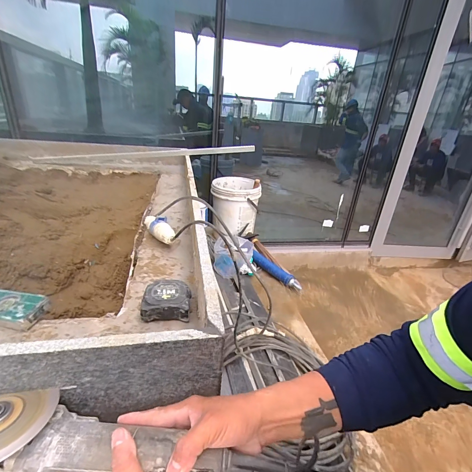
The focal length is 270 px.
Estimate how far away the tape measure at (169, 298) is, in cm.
50.2
